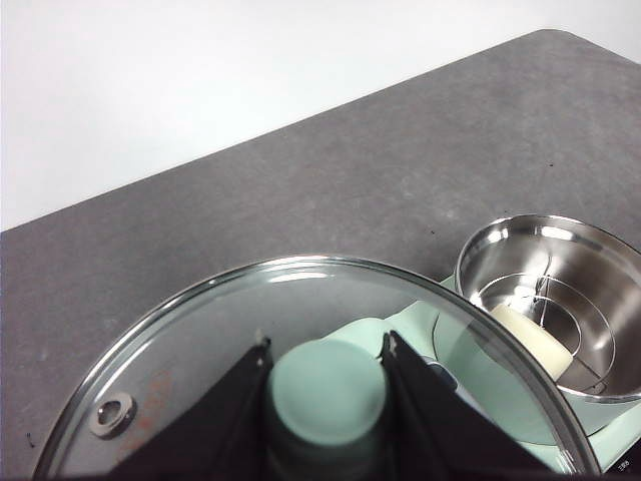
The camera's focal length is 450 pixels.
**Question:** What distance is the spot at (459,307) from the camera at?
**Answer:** 0.176 m

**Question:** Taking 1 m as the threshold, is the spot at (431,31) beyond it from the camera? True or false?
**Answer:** false

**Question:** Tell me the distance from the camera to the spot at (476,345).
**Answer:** 0.172 m

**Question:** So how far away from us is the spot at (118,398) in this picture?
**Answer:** 0.149 m

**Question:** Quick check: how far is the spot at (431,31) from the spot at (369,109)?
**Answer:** 0.169 m

